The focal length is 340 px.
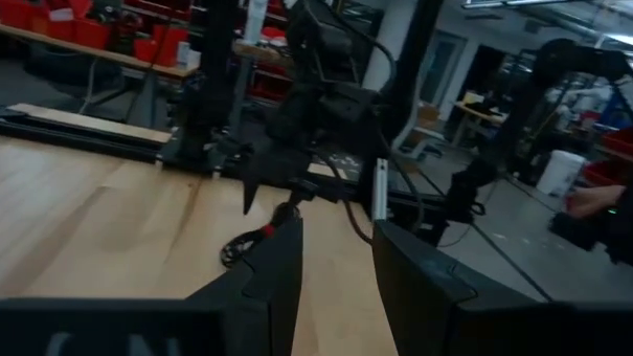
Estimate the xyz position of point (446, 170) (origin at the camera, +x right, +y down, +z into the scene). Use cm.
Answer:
(158.1, -9.6, 414.6)

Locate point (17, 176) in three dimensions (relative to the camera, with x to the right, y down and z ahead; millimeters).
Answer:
(-448, -2, 494)

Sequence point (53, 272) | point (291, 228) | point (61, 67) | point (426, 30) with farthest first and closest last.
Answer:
point (61, 67), point (426, 30), point (53, 272), point (291, 228)

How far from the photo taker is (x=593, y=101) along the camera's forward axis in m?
4.071

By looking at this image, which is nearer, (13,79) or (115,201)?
(115,201)

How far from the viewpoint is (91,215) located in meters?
0.460

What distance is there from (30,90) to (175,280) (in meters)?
3.617

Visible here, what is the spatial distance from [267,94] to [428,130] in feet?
5.925

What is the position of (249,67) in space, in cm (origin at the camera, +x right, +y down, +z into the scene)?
(-42.4, -69.7, 213.1)

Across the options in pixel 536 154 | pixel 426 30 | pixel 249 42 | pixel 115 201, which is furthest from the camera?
pixel 536 154

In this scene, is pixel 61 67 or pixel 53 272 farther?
pixel 61 67

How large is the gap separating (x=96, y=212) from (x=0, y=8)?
6.976 ft

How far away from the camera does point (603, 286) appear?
2.655m

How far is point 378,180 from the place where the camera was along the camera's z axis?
702mm

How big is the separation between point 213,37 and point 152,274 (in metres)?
0.395

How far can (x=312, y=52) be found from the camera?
0.418 m

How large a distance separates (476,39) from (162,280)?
569.2 centimetres

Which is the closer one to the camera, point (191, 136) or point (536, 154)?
point (191, 136)

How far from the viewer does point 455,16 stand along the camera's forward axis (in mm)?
4890

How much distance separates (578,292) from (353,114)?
290.0cm

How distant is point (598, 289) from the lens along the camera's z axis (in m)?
2.574

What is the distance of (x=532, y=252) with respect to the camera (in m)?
2.859

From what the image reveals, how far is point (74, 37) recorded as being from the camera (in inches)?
71.77
